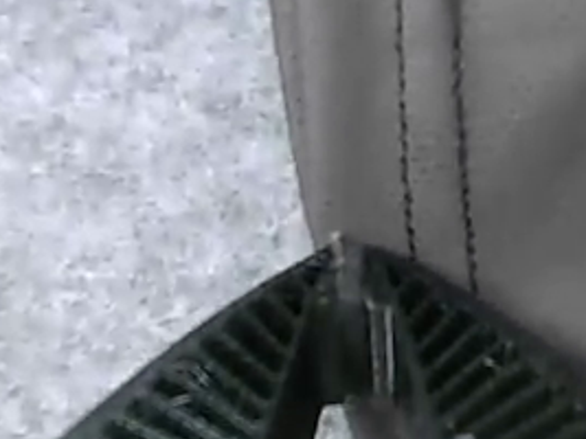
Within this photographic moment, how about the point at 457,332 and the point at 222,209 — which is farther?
the point at 222,209

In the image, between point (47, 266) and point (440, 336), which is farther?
point (47, 266)

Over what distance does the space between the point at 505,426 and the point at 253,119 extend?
52 mm

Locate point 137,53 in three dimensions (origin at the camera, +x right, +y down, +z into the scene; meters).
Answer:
(-0.019, -0.021, 0.126)

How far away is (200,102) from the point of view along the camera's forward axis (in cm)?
12.7

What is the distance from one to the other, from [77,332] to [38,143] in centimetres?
2.5

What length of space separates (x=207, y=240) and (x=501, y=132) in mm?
41

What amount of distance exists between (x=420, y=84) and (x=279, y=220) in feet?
0.09

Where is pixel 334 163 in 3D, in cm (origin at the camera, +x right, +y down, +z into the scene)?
(0.5, -0.7, 11.9)

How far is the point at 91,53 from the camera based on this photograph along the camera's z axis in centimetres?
12.7

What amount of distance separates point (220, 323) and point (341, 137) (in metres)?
0.03

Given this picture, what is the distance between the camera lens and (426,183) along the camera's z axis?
11.7 cm

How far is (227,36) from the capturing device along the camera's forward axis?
12.4cm

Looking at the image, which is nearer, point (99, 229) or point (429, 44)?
point (429, 44)

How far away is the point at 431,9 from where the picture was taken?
0.366 feet

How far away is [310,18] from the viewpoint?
4.48 inches

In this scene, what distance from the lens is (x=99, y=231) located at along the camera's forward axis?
0.437ft

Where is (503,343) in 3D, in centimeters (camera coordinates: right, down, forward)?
(2.2, 1.3, 10.5)

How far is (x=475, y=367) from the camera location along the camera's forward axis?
10.2 cm

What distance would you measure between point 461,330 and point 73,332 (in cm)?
5.4

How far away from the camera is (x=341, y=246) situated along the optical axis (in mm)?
122
